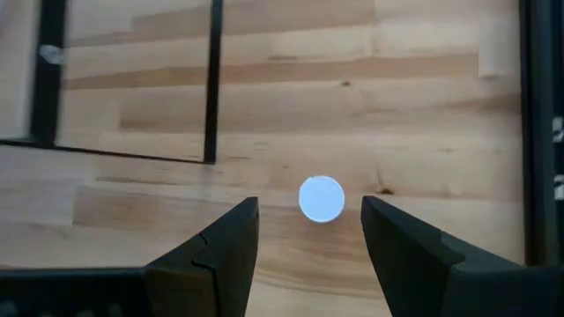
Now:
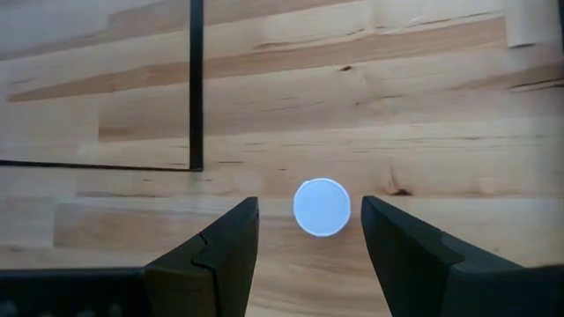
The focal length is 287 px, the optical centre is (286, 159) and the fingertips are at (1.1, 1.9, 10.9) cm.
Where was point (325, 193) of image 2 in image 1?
[325, 188]
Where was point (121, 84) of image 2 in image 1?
[142, 81]
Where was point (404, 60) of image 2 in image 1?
[396, 81]
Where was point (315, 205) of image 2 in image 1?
[316, 197]
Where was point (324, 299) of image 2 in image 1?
[320, 279]
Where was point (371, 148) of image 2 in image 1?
[363, 153]
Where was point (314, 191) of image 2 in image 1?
[315, 186]
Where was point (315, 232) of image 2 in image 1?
[315, 218]
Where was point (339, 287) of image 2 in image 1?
[334, 268]
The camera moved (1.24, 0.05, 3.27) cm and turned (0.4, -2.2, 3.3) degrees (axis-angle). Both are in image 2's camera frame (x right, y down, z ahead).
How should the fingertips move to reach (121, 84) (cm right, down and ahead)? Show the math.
Match in image 1: (142, 81)
Lens distortion: small
Without the rotation = (142, 81) rotated by (-0.4, 2.2, -3.3) degrees = (152, 92)
Parallax in x = 152 - 121 = 31 px
Pixels from centre = 152 - 286 = -134 px
Depth = (focal length * move right - pixels from centre * move ahead) / parallax = (287 * 1.24 - (-134) * 3.27) / 31 = (355.88 - (-438.18)) / 31 = 794.06 / 31 = 25.6 cm
Right of the camera ~ -15.0 cm
Down from the camera ~ -6.8 cm
From the fingertips = (right, down, depth) - fingertips = (-15.0, -6.8, 25.6) - (1.1, 1.9, 10.9) = (-16.1, -8.7, 14.7) cm
Between the fingers? no
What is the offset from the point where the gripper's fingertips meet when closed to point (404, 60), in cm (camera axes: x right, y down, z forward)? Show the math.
Match in image 1: (396, 81)
Lens distortion: small, but the point shifts too little to triangulate reliably
Depth ~ 19.2 cm
Right of the camera = (x - centre x) * depth / focal length = (404 - 286) * 19.2 / 287 = 7.9 cm
Down from the camera = (y - centre y) * depth / focal length = (60 - 159) * 19.2 / 287 = -6.6 cm
From the fingertips = (right, down, depth) - fingertips = (7.9, -6.6, 19.2) - (1.1, 1.9, 10.9) = (6.8, -8.5, 8.3) cm
Between the fingers? no
